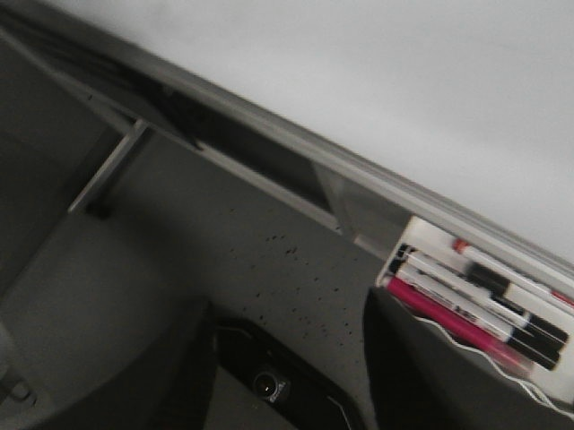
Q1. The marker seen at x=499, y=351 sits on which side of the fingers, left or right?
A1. right

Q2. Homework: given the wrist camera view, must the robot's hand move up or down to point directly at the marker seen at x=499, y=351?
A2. down

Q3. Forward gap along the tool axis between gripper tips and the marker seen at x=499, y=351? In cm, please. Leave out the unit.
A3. 20

